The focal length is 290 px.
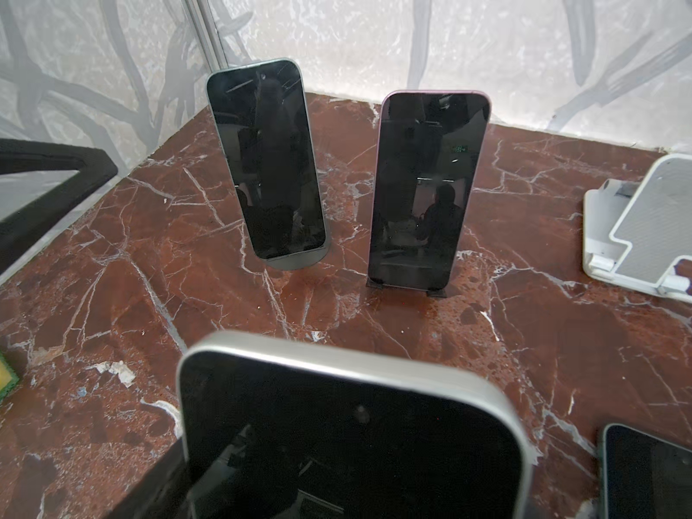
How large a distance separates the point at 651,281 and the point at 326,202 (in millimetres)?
307

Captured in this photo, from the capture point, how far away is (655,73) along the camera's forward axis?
36.5 cm

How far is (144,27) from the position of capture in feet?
1.47

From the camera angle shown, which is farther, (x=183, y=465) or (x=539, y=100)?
(x=539, y=100)

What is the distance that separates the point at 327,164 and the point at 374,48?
0.20 m

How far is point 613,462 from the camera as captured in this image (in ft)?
0.68

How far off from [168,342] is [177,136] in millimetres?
341

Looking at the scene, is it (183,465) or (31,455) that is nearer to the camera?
(183,465)

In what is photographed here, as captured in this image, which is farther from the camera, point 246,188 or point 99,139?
point 99,139

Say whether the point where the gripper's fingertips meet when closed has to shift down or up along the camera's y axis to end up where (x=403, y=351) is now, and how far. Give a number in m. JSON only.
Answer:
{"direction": "down", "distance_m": 0.024}

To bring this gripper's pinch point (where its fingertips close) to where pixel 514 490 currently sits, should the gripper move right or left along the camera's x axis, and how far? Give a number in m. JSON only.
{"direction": "right", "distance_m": 0.041}

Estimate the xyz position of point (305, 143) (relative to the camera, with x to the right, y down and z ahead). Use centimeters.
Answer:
(-3.4, -8.8, 23.7)

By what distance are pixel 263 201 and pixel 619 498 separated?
0.31 meters

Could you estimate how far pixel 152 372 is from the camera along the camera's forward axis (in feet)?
0.83

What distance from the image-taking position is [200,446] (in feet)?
0.24

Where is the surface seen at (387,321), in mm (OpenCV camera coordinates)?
(37, 54, 275)

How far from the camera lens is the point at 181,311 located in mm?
287

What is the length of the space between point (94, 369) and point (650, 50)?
2.158ft

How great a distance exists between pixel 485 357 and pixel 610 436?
83 mm

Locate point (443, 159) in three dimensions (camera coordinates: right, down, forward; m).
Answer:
(0.068, -0.067, 0.217)

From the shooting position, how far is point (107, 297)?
300 millimetres

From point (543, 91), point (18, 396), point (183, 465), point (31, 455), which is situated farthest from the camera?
point (543, 91)

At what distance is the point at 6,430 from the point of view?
23.0 cm

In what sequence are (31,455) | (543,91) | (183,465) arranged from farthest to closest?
1. (543,91)
2. (31,455)
3. (183,465)

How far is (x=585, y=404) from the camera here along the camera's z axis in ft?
0.77

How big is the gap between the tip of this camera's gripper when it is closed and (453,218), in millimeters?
187

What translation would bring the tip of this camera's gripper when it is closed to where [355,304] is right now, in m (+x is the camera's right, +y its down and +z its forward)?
(0.017, -0.010, 0.192)
